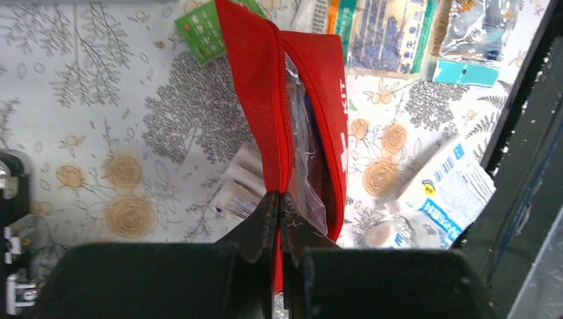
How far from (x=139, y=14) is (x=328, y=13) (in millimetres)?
150

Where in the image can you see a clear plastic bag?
[301, 147]

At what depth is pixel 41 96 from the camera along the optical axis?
0.693 ft

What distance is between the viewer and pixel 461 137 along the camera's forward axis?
284 mm

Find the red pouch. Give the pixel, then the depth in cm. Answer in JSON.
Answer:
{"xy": [255, 100], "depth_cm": 14.6}

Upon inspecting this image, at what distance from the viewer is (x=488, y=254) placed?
34.6 cm

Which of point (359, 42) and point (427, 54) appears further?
point (427, 54)

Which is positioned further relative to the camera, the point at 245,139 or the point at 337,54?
the point at 245,139

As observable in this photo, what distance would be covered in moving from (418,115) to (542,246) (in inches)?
10.38

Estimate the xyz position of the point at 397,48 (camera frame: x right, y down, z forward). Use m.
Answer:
(0.100, -0.099, 0.248)

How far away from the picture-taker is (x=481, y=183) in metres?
0.30

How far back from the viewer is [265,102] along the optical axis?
142mm

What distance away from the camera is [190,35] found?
0.21m

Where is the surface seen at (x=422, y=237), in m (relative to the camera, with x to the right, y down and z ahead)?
(0.149, 0.080, 0.303)

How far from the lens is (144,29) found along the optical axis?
0.21 metres

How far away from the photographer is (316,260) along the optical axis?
34 millimetres

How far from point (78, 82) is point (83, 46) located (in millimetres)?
27

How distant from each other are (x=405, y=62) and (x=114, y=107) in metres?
0.25
